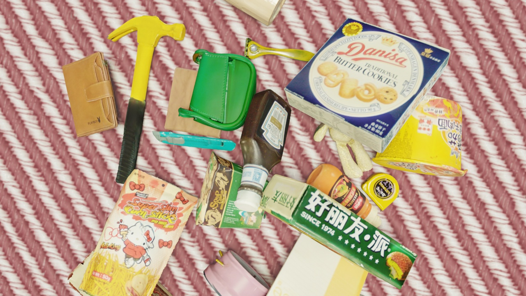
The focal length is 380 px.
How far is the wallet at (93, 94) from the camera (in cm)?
65.8
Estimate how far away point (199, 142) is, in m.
0.672
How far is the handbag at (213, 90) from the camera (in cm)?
64.1
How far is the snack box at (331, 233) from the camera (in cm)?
58.9
